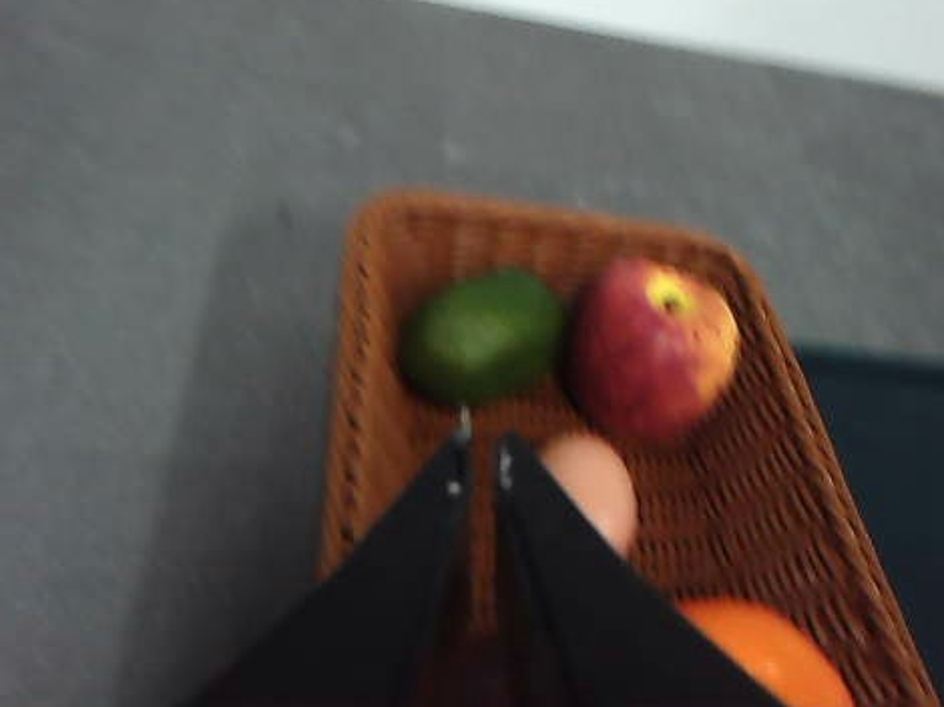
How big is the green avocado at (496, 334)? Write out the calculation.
Real size ≈ 7.4 cm
Endpoints: (401, 360), (563, 316)
Apparent size = √((563 - 401)² + (360 - 316)²) = 168 px
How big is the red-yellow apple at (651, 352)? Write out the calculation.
Real size ≈ 7.4 cm
Endpoints: (624, 434), (678, 272)
Apparent size = √((678 - 624)² + (434 - 272)²) = 171 px
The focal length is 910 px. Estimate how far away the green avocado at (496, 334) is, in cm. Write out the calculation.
Depth = focal length × real size / apparent size = 910 × 7.4 / 168 = 40.1 cm
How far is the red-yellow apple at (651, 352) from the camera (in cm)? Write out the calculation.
Depth = focal length × real size / apparent size = 910 × 7.4 / 171 = 39.4 cm
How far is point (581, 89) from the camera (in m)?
0.66
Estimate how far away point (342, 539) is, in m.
0.29
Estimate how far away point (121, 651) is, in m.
0.31
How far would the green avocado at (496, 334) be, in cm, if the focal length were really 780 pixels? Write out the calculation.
Depth = focal length × real size / apparent size = 780 × 7.4 / 168 = 34.4 cm
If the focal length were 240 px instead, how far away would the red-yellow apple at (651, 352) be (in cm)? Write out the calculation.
Depth = focal length × real size / apparent size = 240 × 7.4 / 171 = 10.4 cm
